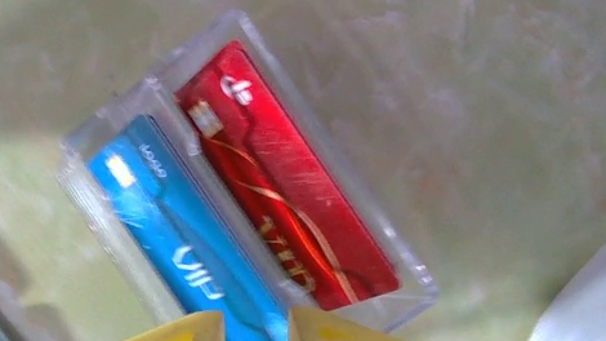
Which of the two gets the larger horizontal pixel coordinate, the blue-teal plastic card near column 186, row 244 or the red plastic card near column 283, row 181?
the red plastic card
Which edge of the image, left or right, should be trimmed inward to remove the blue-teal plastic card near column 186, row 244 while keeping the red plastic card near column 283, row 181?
left
